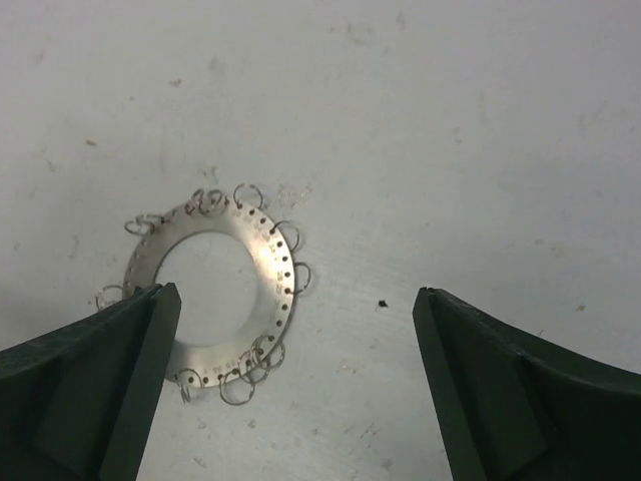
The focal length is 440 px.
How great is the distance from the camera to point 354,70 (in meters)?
0.336

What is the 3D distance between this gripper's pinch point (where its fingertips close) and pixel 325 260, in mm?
158

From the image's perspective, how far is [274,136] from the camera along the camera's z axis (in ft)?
1.106

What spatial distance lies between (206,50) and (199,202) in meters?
0.139

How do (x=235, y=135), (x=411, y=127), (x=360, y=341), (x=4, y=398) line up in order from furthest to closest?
(x=235, y=135) > (x=411, y=127) > (x=360, y=341) > (x=4, y=398)

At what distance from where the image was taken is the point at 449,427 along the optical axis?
120 millimetres

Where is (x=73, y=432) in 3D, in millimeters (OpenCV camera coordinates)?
(-47, 37, 80)

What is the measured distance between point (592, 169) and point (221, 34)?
1.001ft

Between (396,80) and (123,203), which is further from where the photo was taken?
(123,203)

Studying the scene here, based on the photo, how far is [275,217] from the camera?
1.055 ft

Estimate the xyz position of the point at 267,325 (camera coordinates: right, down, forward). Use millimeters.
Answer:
(-37, 58, 300)

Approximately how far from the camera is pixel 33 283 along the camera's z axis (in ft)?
1.156

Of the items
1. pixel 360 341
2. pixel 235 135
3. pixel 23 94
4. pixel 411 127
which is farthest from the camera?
pixel 23 94

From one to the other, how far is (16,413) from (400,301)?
24.7 cm

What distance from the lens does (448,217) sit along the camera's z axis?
0.296 metres

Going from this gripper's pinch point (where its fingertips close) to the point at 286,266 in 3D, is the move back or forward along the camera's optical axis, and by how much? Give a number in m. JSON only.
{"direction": "forward", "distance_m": 0.159}

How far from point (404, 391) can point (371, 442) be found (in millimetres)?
38

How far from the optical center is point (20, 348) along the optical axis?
85 millimetres

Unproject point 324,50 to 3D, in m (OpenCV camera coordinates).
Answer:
(0.003, -0.152, 0.346)

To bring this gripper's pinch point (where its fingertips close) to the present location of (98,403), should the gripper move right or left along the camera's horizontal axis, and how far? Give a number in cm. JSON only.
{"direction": "left", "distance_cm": 3.8}

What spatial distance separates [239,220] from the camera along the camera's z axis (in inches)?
12.84

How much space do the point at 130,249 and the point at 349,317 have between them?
18.3 centimetres

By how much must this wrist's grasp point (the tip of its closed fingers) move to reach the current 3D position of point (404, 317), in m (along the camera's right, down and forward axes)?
(0.063, 0.032, 0.138)

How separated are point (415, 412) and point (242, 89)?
0.273 meters

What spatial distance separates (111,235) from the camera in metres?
0.347

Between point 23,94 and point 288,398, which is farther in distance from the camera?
point 23,94

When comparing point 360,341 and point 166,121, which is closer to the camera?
point 360,341
